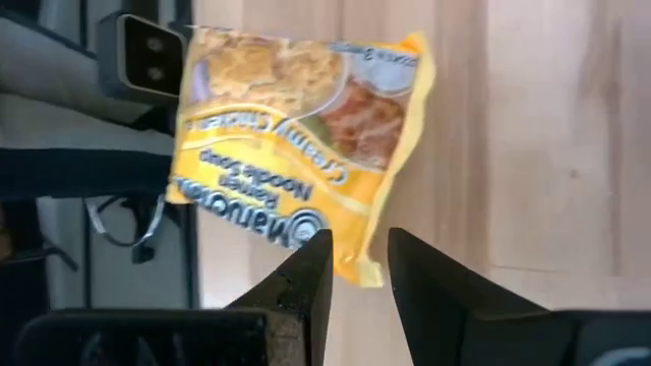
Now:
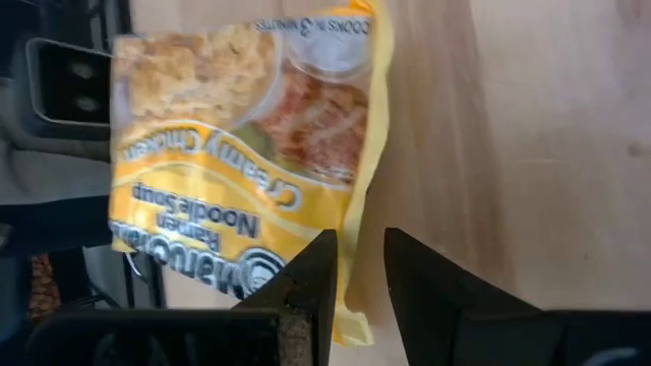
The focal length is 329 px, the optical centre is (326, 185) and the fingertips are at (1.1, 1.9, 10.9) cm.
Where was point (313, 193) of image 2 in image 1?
[356, 173]
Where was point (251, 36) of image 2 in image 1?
[325, 52]
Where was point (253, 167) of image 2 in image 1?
[313, 149]
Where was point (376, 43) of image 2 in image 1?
[419, 74]
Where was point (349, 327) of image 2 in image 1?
[366, 271]
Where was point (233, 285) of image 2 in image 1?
[281, 235]
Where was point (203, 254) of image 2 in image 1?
[259, 210]
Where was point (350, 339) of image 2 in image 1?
[365, 279]
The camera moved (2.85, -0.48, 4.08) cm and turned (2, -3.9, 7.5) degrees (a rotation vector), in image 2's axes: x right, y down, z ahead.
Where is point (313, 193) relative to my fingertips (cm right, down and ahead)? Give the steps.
Match in image 1: (356, 173)
Lens distortion: small
Corrected for the turn = (356, 173) rotated by (-2, 3.9, -7.5) degrees = (378, 179)
Shift in x = 378 - 313 = 65 px
Pixels from centre = 378 - 326 = 52 px
Depth = (focal length × move right - pixels from centre × move ahead) / shift = (329 × 2.85 - 52 × 4.08) / 65 = (937.65 - 212.16) / 65 = 725.49 / 65 = 11.2 cm
Right of the camera = (x - centre x) × depth / focal length = (313 - 326) × 11.2 / 329 = -0.4 cm
Down from the camera = (y - centre y) × depth / focal length = (193 - 185) × 11.2 / 329 = 0.3 cm
Offset = (right, down, depth) - fingertips = (-0.4, 0.3, 11.2) - (1.1, 1.9, 10.9) = (-1.5, -1.6, 0.3) cm
Is that point where the fingertips would close? maybe
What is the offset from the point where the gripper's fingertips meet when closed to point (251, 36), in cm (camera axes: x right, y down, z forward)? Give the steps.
Match in image 1: (325, 52)
Lens distortion: small
Corrected for the turn = (325, 52) rotated by (-2, 3.9, -7.5) degrees = (331, 65)
Shift in x = 331 - 251 = 80 px
Pixels from centre = 331 - 326 = 5 px
Depth = (focal length × move right - pixels from centre × move ahead) / shift = (329 × 2.85 - 5 × 4.08) / 80 = (937.65 - 20.4) / 80 = 917.25 / 80 = 11.5 cm
Right of the camera = (x - centre x) × depth / focal length = (251 - 326) × 11.5 / 329 = -2.6 cm
Down from the camera = (y - centre y) × depth / focal length = (36 - 185) × 11.5 / 329 = -5.2 cm
Offset = (right, down, depth) - fingertips = (-2.6, -5.2, 11.5) - (1.1, 1.9, 10.9) = (-3.7, -7.1, 0.6) cm
Is that point where the fingertips would close? no
